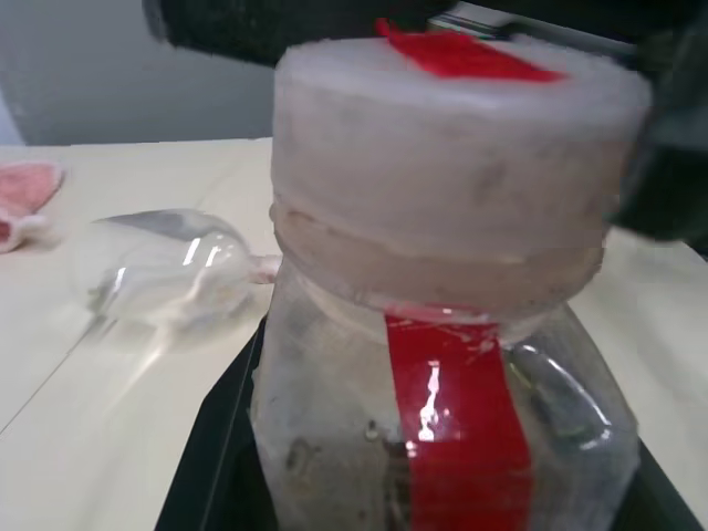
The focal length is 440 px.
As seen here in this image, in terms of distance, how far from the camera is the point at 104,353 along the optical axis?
25.7 cm

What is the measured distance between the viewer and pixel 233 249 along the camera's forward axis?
0.807 ft

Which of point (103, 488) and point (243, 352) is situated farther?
point (103, 488)

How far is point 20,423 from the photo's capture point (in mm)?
219

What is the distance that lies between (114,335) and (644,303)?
33.0 centimetres

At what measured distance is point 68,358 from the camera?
0.26 meters

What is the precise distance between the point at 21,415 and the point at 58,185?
35.2 centimetres

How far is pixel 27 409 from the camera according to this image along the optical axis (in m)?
0.23

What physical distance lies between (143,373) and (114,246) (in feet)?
0.24

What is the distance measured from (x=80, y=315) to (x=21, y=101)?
1.961 ft

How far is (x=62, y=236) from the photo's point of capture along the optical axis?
387 millimetres

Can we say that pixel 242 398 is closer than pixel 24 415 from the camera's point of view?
Yes

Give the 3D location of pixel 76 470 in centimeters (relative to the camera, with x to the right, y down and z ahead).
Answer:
(-12.7, 9.3, 19.5)

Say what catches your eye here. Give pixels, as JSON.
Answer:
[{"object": "wine glass", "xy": [167, 271]}, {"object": "bottle", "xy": [443, 366]}]

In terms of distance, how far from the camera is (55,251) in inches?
14.31

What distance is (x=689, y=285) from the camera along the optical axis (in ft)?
0.92

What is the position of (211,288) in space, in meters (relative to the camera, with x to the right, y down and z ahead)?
(-0.082, 0.012, 0.249)

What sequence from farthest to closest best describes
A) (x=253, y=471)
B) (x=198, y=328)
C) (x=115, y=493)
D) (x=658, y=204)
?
(x=198, y=328), (x=115, y=493), (x=658, y=204), (x=253, y=471)
